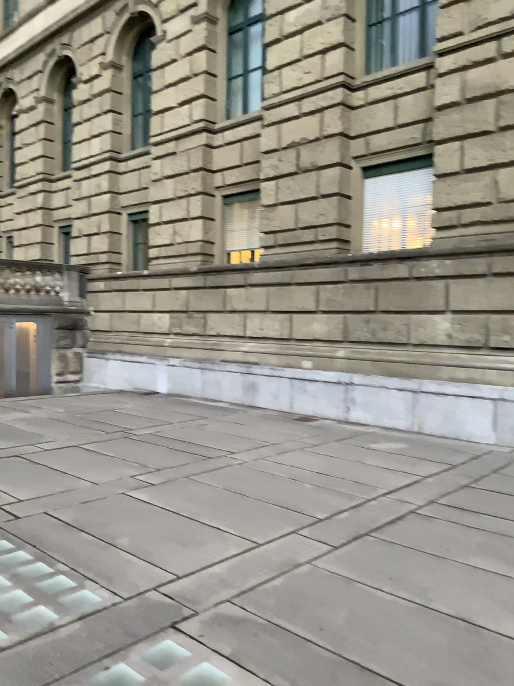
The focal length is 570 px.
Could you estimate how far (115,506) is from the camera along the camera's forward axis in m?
4.64

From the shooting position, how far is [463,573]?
11.8 ft

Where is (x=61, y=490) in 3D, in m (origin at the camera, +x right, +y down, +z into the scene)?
(-1.71, 1.36, 4.99)

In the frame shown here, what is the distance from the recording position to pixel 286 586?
337 centimetres

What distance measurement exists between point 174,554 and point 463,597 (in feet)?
5.95

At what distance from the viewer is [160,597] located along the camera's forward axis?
3199mm

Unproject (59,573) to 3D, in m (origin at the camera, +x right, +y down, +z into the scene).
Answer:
(-1.19, 1.44, 3.45)

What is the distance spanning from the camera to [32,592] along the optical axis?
3203 mm

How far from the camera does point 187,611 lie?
3053mm

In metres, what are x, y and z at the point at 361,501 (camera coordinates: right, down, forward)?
(0.91, 1.43, 4.92)

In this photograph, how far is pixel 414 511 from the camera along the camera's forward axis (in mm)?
4688

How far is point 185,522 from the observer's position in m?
4.36

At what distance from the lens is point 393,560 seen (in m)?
3.78

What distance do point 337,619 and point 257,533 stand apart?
1.28 meters
